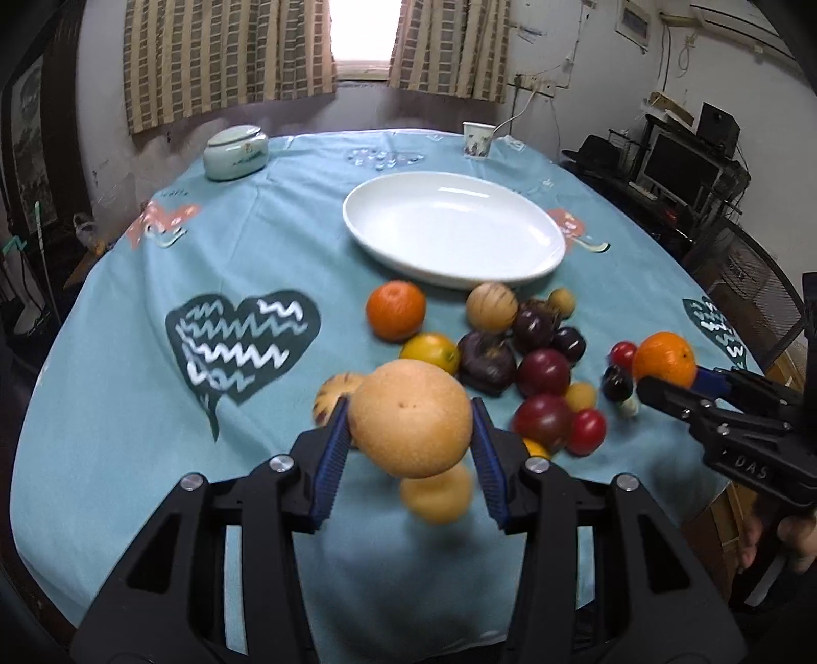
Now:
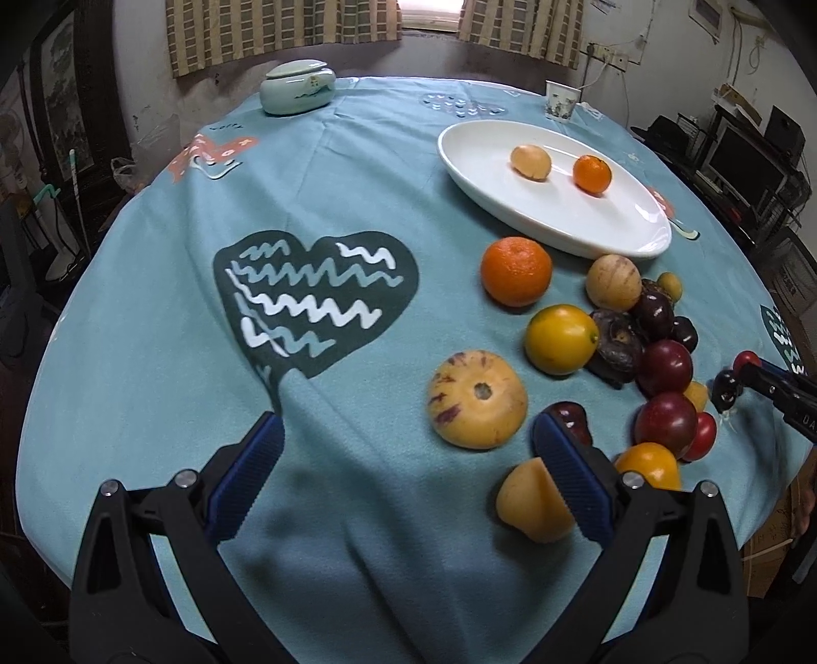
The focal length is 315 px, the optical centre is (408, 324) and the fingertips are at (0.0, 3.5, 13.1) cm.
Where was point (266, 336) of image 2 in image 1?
[204, 374]
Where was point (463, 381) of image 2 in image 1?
[331, 393]
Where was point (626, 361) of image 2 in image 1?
[493, 373]
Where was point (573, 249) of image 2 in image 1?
[454, 284]
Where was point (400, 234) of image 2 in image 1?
[308, 289]
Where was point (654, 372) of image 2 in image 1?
[526, 378]
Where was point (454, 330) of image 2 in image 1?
[344, 362]
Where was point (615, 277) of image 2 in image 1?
[486, 302]
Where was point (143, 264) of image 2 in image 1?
[111, 322]
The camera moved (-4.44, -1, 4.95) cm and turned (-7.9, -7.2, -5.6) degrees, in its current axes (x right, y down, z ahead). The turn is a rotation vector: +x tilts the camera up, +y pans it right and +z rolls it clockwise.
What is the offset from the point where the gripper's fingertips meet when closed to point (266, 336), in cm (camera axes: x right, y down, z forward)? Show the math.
Match in image 1: (204, 374)
Lens distortion: too large to triangulate
Estimated depth ~ 14.7 cm
Right of the camera ~ -7.1 cm
Down from the camera ~ 0.6 cm
From the fingertips = (right, down, depth) - fingertips = (-7.1, 0.6, 14.7) - (0.0, 3.5, 13.1) = (-7.1, -2.9, 1.6) cm
Is that point where the fingertips would close? no
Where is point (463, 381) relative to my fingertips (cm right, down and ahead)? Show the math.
Match in image 1: (331, 393)
Lens distortion: small
With the camera's turn undone = (331, 393) rotated by (7.9, 7.2, 5.6) degrees = (369, 342)
Shift in x = 369 - 463 = -94 px
Pixels from centre = 369 - 408 = -39 px
Depth = (focal length * move right - pixels from centre * move ahead) / shift = (315 * (-4.44) - (-39) * 4.95) / (-94) = (-1398.6 - (-193.05)) / (-94) = -1205.55 / (-94) = 12.8 cm
Right of the camera = (x - centre x) * depth / focal length = (463 - 408) * 12.8 / 315 = 2.2 cm
Down from the camera = (y - centre y) * depth / focal length = (381 - 324) * 12.8 / 315 = 2.3 cm
From the fingertips = (right, down, depth) - fingertips = (2.2, 2.3, 12.8) - (0.0, 3.5, 13.1) = (2.2, -1.2, -0.3) cm
Is that point where the fingertips would close? maybe
